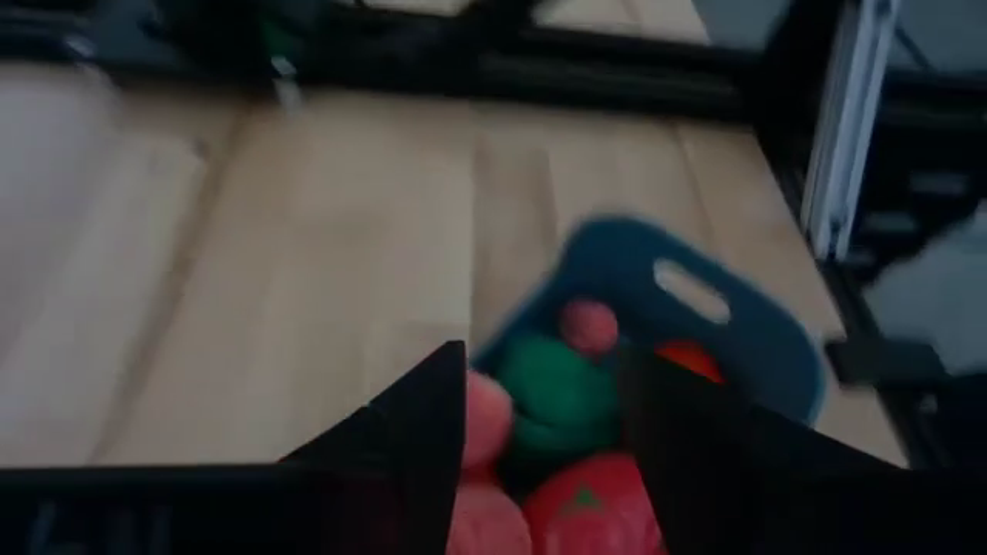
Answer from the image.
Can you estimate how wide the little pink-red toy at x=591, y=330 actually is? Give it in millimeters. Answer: Around 23 millimetres.
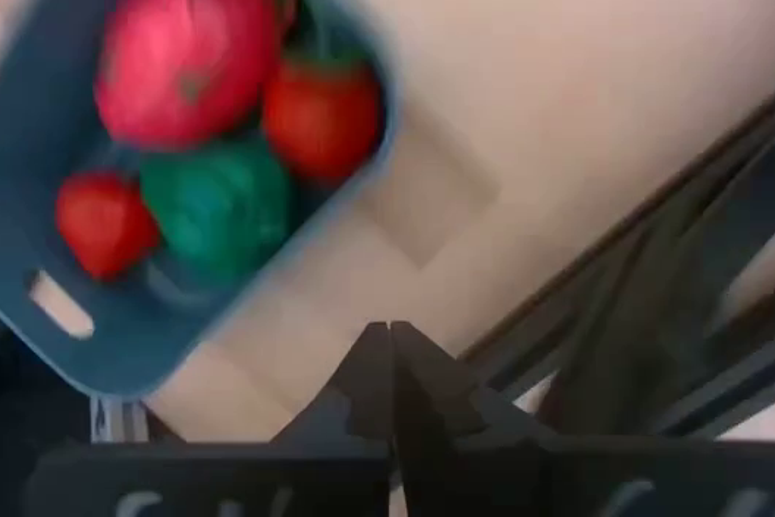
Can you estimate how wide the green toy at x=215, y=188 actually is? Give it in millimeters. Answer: Around 47 millimetres.
